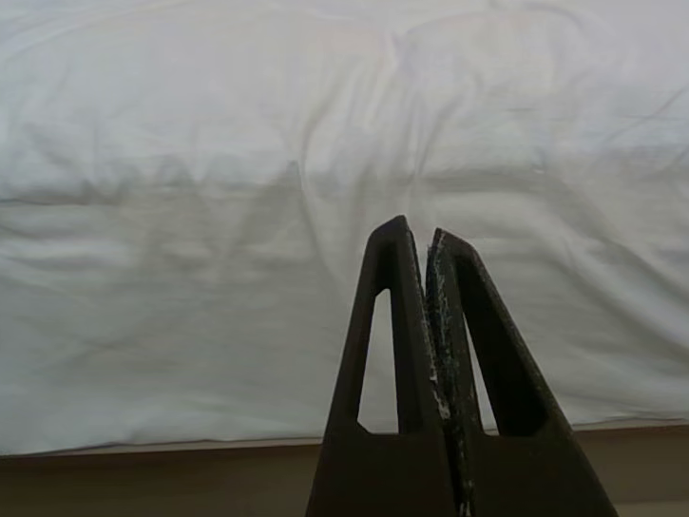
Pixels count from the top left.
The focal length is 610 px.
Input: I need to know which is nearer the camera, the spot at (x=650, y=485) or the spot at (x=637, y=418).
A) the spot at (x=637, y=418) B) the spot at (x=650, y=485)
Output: A)
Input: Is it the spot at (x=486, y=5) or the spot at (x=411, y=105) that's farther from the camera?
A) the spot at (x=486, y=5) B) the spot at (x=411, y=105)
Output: A)
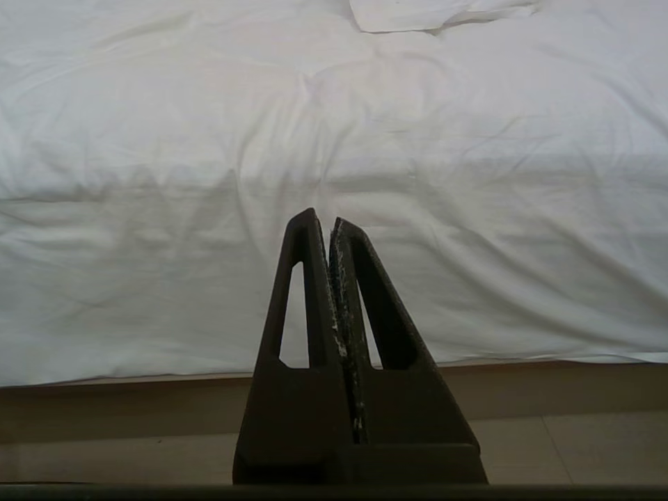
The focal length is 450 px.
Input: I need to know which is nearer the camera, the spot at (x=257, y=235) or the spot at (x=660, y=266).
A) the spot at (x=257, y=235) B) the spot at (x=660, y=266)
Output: A)
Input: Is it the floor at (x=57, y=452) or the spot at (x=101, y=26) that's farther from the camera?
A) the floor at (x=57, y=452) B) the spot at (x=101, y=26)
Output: A)
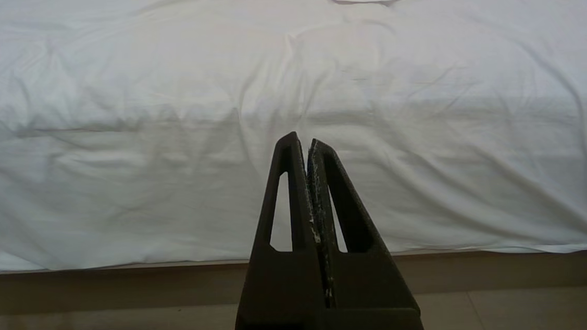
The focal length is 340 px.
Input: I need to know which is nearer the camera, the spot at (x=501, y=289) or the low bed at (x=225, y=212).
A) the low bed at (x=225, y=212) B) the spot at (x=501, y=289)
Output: A)
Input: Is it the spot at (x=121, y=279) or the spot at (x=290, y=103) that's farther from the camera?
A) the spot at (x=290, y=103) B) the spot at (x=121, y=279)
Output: B)
